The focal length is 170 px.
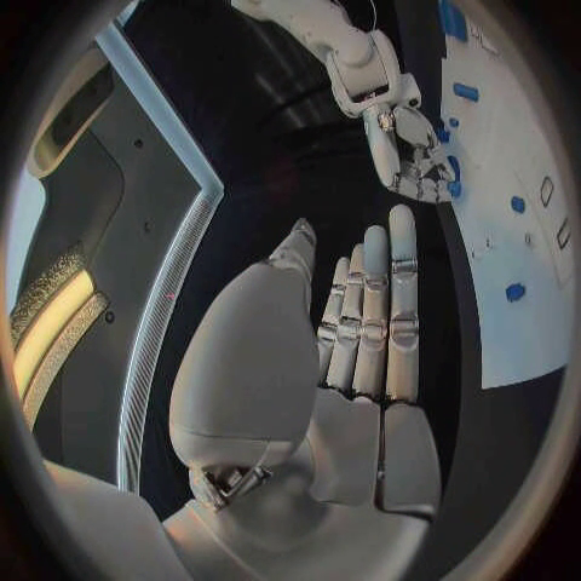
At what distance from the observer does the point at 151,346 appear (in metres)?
1.057

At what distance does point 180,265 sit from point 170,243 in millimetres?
187

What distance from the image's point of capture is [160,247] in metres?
1.124

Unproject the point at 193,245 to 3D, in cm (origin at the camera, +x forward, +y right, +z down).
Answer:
(135.1, -93.1, -34.0)

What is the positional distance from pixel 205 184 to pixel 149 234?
2.246ft

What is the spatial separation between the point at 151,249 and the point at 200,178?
740 mm

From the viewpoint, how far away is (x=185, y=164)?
1222mm

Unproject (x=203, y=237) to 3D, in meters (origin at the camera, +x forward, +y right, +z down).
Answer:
(1.405, -0.846, -0.402)

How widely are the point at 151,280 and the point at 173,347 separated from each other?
0.491 m

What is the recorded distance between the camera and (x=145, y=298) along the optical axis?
3.397ft

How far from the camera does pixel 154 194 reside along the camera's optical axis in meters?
0.999

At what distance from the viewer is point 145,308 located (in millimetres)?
1033

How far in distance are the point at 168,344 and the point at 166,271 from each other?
49.2cm

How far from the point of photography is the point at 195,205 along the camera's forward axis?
1.348 meters

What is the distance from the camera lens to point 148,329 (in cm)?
104.4

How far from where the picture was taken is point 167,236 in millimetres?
1168

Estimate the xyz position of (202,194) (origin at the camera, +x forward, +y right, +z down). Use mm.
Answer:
(1402, -904, -773)

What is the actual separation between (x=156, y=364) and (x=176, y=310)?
17.97 inches
